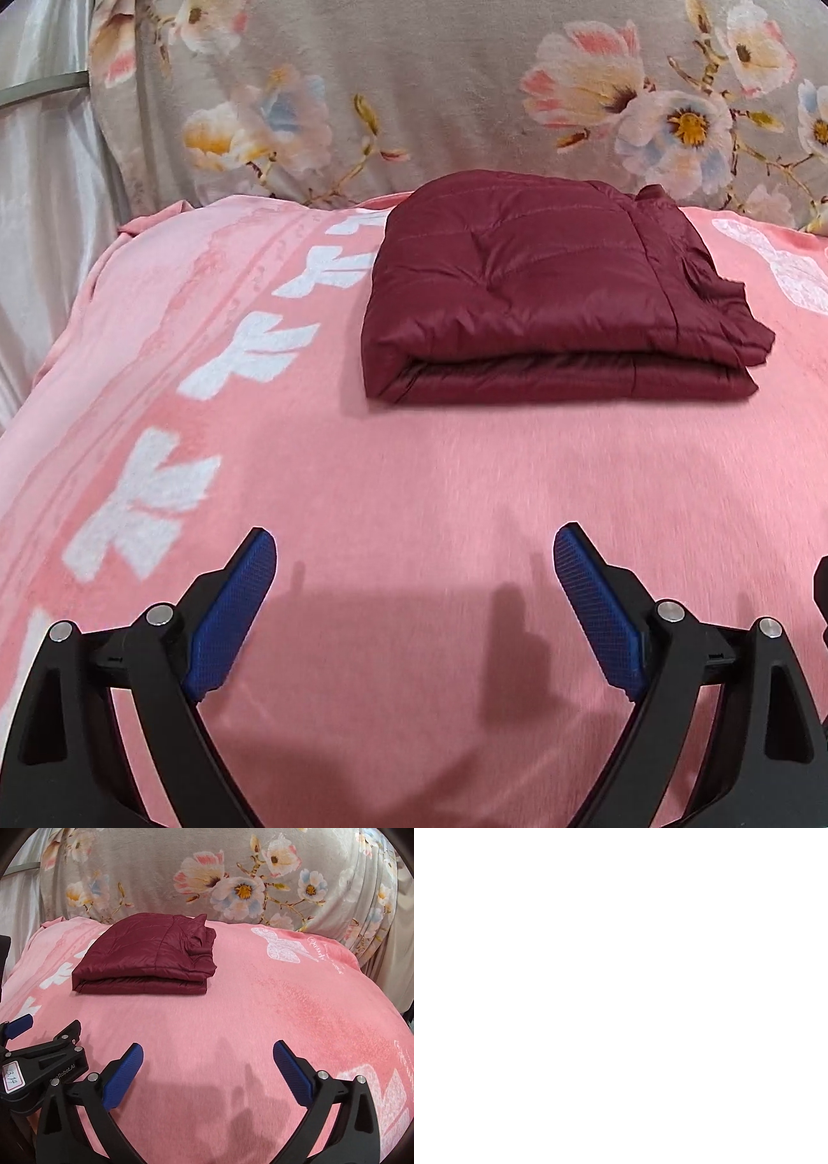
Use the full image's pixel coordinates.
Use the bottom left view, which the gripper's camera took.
Looking at the grey floral blanket near (x=232, y=879) and the spot at (x=151, y=1000), what sits nearer the lens is the spot at (x=151, y=1000).
The camera's distance to the pink blanket near (x=258, y=1009) comes out to 229 mm.
Between the spot at (x=342, y=976) and the spot at (x=205, y=986), the one that comes first in depth is the spot at (x=205, y=986).
